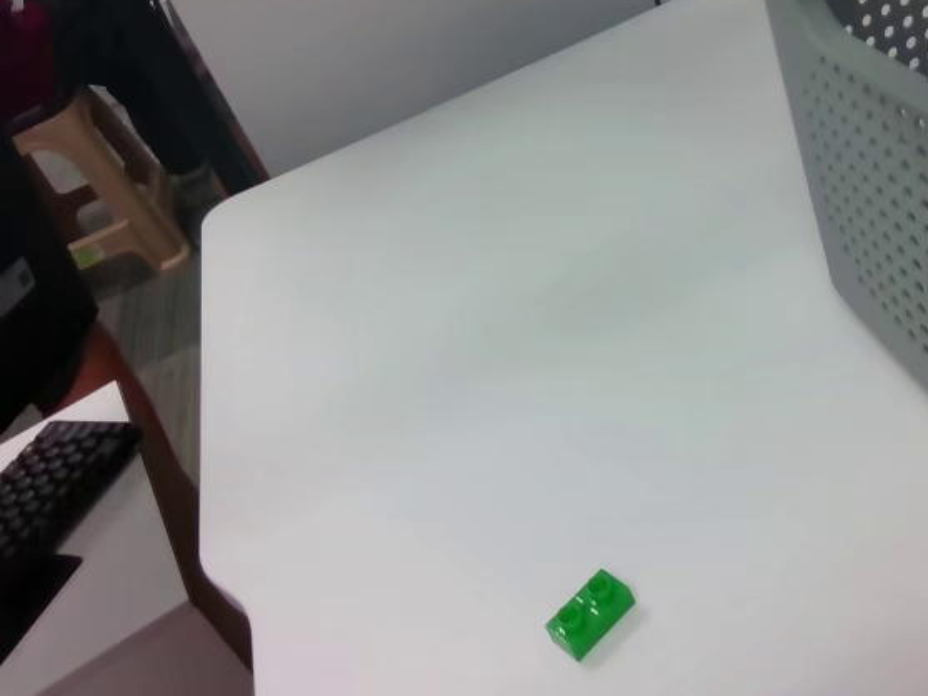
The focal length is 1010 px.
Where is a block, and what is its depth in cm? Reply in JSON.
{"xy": [592, 613], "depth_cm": 37.6}
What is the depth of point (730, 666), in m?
0.353
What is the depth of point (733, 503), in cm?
40.6
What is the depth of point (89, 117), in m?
2.202
